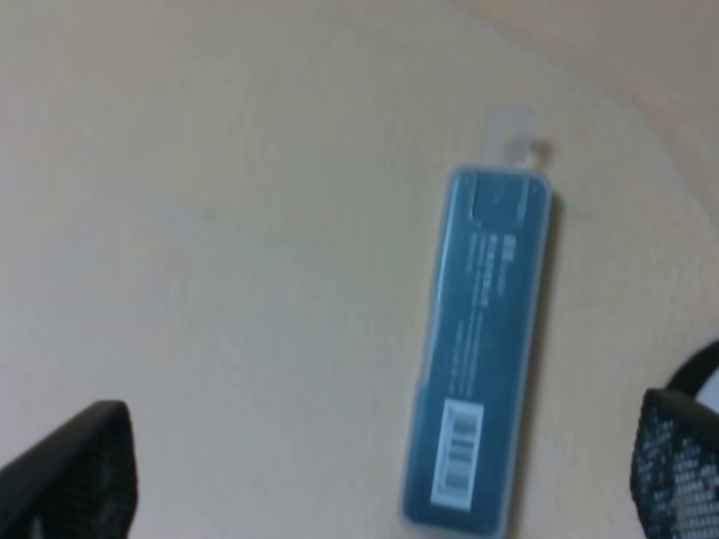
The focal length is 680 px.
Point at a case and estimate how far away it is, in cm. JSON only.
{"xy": [478, 409], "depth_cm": 21.0}
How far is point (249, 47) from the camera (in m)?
0.25
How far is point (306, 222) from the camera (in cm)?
24.1
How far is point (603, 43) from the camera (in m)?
0.23
